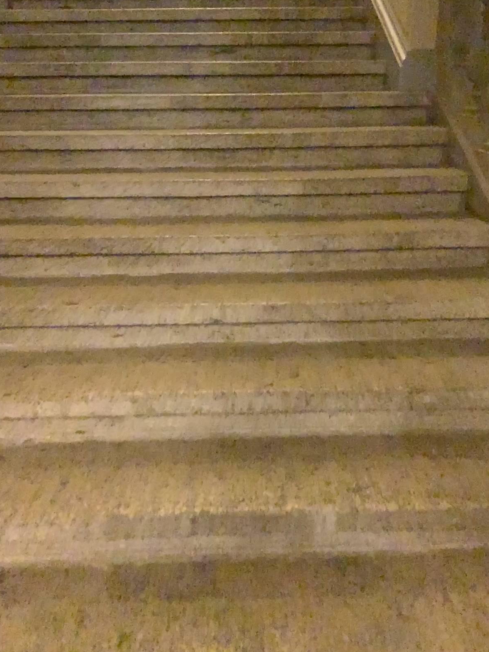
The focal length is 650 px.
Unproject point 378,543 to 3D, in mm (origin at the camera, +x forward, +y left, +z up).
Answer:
(1607, -332, -538)

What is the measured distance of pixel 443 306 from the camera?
2110mm

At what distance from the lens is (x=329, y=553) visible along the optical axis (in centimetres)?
161

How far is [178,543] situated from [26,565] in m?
0.37

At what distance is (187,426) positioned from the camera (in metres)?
1.85

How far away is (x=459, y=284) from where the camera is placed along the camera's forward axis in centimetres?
217

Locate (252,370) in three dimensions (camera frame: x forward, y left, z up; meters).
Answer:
(1.96, -0.02, -0.13)

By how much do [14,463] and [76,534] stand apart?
33cm

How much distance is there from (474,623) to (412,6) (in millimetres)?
2790

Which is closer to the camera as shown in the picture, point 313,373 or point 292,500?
point 292,500

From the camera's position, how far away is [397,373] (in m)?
1.91

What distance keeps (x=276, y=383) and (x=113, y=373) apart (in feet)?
1.61

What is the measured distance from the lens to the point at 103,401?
6.07ft

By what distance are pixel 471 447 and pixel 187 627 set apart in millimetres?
918

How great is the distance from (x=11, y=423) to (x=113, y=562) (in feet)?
1.67

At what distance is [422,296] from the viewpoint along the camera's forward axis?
7.05 ft

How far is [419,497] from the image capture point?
5.32 ft

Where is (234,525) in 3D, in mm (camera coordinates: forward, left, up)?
(1583, 26, -483)

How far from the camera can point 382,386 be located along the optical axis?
74.1 inches
